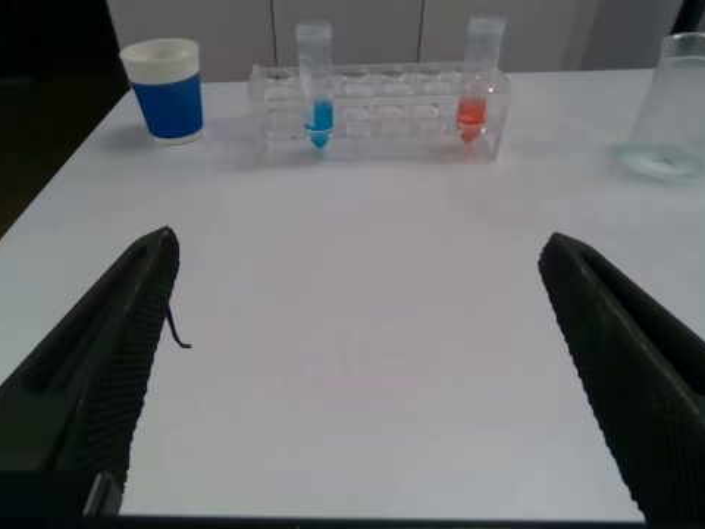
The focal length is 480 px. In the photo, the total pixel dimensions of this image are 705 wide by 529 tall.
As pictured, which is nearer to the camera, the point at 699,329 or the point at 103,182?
the point at 699,329

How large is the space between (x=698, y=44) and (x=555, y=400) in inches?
14.01

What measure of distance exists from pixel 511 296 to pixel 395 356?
97mm

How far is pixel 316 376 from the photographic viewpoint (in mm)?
276

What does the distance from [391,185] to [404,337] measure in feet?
0.582

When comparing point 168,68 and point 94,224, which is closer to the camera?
point 94,224

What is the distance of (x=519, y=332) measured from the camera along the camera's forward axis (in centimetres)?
30.5

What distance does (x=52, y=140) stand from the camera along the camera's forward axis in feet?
7.328

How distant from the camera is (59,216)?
0.391 metres

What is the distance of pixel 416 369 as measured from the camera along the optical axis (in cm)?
28.2

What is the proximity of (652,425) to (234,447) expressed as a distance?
0.679 feet

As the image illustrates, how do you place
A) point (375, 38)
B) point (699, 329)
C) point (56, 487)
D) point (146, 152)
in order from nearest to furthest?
1. point (56, 487)
2. point (699, 329)
3. point (146, 152)
4. point (375, 38)

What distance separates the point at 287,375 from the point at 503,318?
5.65 inches

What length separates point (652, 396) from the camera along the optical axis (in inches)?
3.11

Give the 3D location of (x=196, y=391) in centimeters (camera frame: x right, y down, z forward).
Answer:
(-8.9, 7.3, 26.5)

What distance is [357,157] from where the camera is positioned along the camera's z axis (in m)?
0.470

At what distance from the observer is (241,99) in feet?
1.948

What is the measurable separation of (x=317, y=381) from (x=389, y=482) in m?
0.068

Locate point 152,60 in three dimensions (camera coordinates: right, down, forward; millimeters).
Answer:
(-188, -191, 429)

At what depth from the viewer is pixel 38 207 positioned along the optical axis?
1.318ft

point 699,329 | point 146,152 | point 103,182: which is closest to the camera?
point 699,329

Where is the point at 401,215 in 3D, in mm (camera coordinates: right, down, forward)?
(40, -41, 399)

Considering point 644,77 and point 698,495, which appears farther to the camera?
point 644,77
